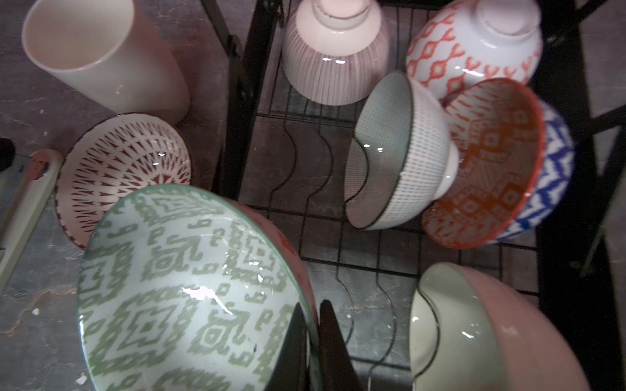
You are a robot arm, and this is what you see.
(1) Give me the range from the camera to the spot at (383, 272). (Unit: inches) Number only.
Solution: 8.5
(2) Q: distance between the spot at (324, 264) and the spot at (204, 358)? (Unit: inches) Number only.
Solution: 4.7
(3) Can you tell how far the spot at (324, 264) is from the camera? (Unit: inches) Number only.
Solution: 8.6
